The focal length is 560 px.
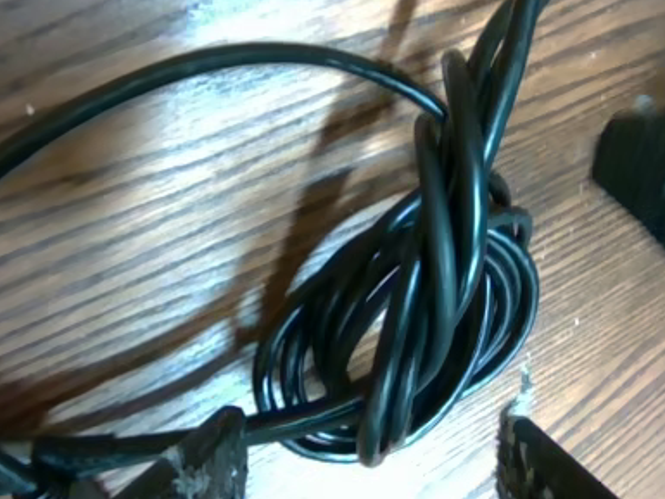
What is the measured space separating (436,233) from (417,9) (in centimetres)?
6.1

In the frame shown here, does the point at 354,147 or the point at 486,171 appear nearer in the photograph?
the point at 486,171

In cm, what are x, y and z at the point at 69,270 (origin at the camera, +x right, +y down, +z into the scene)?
(-5.7, 0.4, 12.9)

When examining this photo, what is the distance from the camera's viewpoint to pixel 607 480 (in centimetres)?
24.0

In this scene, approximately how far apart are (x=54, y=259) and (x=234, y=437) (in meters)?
0.065

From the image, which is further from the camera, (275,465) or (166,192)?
(275,465)

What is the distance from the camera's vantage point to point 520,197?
166 millimetres

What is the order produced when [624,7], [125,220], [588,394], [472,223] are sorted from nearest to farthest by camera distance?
1. [472,223]
2. [125,220]
3. [624,7]
4. [588,394]

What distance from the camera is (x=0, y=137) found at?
0.377 ft

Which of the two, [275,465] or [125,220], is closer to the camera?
[125,220]

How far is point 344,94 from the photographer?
13.5 cm

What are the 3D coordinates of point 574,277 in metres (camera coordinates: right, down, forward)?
(0.084, 0.010, 0.187)

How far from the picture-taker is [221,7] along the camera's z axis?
0.119 metres

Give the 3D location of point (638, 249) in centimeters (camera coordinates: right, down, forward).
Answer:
(11.1, 0.0, 19.4)

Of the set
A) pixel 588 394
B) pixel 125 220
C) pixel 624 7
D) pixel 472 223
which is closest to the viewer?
pixel 472 223

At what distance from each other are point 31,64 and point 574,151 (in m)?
0.143

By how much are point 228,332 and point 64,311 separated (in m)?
0.038

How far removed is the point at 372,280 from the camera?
0.454 ft

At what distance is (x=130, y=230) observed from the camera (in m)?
0.130

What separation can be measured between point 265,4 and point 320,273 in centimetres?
6.4

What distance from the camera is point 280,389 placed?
0.150 meters

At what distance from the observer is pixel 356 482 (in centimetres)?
18.4

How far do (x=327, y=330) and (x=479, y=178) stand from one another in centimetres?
5.7
